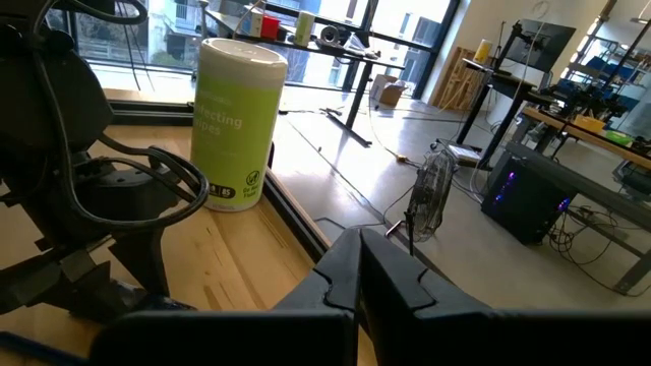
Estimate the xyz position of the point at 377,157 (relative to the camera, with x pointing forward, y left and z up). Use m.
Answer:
(3.062, -0.422, 0.237)

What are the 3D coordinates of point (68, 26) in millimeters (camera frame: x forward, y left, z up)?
(2757, 2236, 1319)

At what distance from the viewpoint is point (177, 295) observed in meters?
0.333

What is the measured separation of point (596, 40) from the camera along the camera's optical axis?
13.673 ft

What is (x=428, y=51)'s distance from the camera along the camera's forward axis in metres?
4.963

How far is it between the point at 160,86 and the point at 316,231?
3.003m

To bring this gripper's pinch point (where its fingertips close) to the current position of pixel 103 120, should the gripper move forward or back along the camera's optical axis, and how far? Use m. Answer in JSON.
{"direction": "forward", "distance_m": 0.101}

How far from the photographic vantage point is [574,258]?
2464 mm

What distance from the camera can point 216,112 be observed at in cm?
39.3

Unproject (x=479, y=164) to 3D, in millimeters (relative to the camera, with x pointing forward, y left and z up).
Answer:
(3266, -1464, 183)

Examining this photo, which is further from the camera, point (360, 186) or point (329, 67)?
point (329, 67)

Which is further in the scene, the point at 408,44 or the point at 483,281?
the point at 408,44

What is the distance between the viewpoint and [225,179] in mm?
437

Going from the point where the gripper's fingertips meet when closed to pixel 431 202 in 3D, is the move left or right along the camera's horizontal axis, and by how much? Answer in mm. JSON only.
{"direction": "right", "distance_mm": 534}

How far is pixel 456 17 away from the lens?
4763 millimetres

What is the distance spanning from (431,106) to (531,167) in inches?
129.46

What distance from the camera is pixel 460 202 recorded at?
274.6 centimetres

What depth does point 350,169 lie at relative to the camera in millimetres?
2691

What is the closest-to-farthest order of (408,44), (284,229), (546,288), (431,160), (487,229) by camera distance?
(284,229) < (431,160) < (546,288) < (487,229) < (408,44)

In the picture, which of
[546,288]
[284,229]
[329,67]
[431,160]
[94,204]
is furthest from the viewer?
[329,67]

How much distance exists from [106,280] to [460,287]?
1.853 m

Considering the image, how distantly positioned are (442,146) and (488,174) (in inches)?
22.16

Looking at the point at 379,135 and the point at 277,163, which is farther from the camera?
the point at 379,135

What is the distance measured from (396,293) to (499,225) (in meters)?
2.866

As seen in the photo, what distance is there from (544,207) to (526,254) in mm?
361

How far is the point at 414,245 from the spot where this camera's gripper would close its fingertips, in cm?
201.9

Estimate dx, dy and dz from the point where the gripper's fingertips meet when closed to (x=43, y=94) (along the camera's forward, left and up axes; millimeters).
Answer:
(77, 177, 69)
